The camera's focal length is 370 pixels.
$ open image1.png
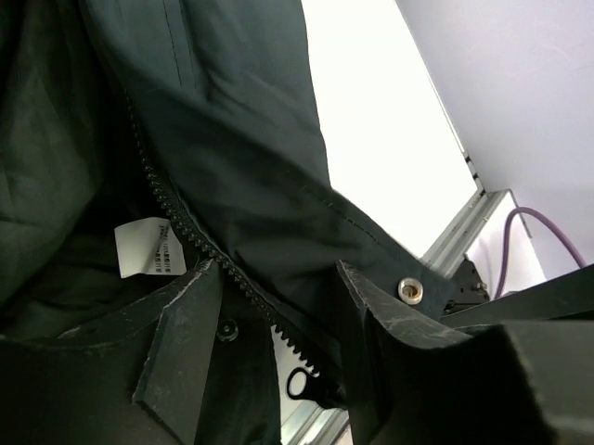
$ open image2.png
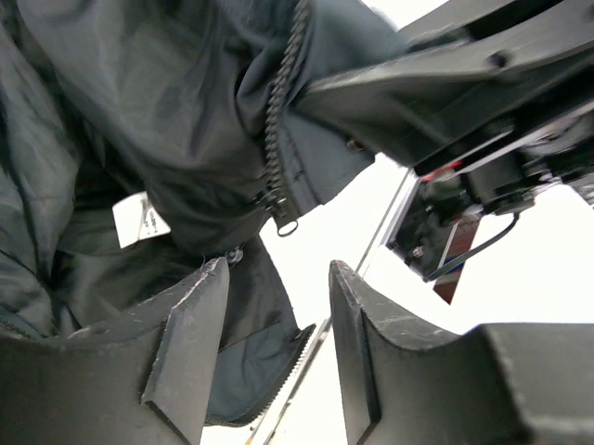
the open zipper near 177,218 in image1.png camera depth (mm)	148
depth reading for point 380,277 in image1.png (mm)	149
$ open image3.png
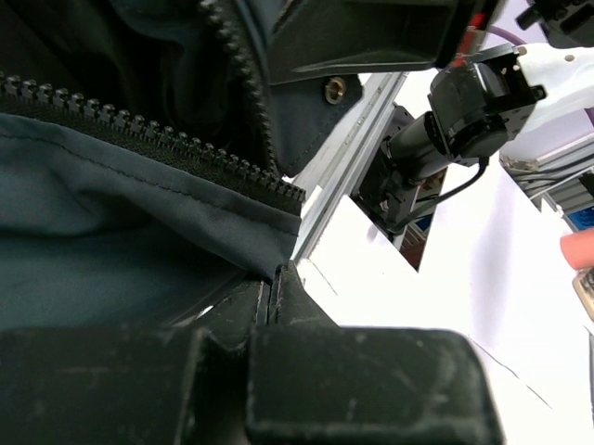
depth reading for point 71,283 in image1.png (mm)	191
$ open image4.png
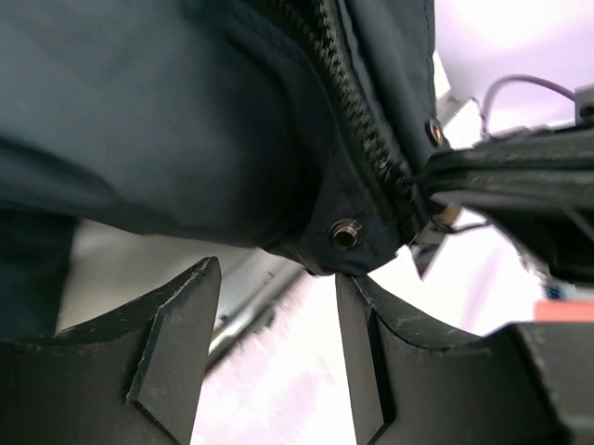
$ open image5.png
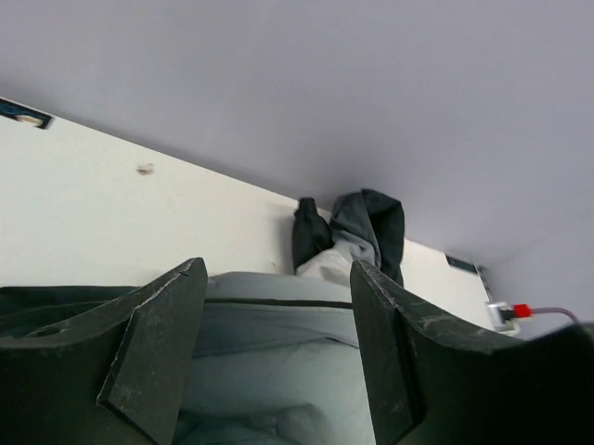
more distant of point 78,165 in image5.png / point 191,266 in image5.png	point 78,165 in image5.png
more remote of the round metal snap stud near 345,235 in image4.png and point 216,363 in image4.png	point 216,363 in image4.png
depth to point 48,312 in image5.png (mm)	410
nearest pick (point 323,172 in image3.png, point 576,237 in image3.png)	point 323,172 in image3.png
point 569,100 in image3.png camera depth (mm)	310
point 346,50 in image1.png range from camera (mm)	396
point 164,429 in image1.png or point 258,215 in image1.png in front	point 164,429 in image1.png
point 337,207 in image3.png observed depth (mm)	347
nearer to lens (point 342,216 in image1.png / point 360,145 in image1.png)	point 342,216 in image1.png
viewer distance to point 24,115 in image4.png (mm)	106
